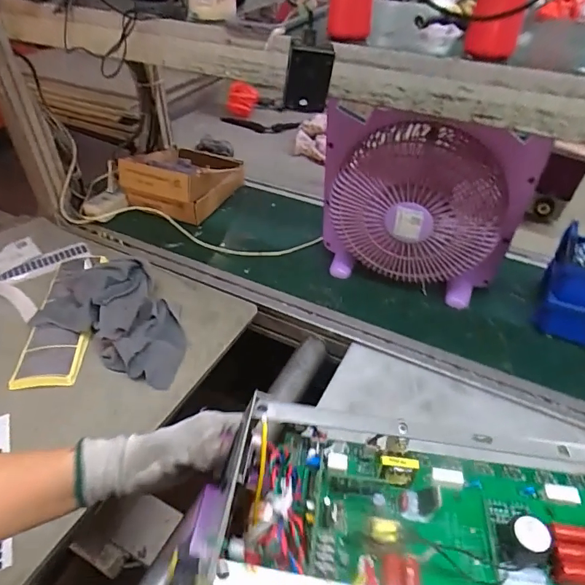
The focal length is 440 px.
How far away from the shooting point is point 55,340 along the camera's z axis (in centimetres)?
67.1

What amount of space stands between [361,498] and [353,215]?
18.98 inches

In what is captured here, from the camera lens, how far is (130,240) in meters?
0.880

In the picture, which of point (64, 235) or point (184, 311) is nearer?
point (184, 311)

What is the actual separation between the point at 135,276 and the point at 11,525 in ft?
1.426

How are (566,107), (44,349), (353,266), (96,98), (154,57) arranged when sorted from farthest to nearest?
1. (96,98)
2. (353,266)
3. (44,349)
4. (154,57)
5. (566,107)

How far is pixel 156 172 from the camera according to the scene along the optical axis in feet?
2.869

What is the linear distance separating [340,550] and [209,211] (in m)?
0.748

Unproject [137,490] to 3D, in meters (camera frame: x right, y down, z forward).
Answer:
(-0.128, 0.163, 0.367)

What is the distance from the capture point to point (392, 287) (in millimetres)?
806

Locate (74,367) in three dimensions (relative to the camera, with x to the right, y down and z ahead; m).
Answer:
(-0.313, 0.108, 0.637)

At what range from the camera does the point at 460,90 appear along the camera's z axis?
478 millimetres

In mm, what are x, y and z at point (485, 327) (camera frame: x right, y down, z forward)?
(314, 58, 724)

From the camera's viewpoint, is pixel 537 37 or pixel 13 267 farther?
pixel 13 267

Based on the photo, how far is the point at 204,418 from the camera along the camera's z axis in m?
0.406

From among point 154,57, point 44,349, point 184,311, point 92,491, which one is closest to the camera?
point 92,491

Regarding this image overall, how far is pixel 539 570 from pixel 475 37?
0.465m

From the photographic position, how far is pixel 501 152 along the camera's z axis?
0.624 meters

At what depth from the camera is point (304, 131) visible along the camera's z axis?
119.9 cm

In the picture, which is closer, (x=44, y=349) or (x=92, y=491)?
(x=92, y=491)

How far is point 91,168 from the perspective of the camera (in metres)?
1.402

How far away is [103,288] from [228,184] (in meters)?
0.397

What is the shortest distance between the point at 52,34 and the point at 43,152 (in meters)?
0.242
